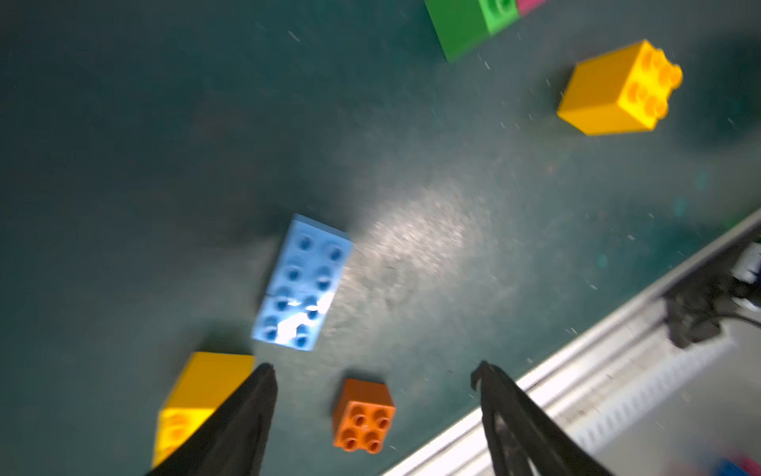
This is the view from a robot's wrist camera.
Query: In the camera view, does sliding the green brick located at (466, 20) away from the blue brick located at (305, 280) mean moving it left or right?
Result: right
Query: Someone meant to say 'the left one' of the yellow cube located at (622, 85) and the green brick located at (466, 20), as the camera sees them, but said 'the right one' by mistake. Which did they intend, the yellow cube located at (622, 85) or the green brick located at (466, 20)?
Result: the green brick
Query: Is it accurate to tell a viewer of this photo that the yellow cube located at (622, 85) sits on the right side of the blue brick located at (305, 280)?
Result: yes
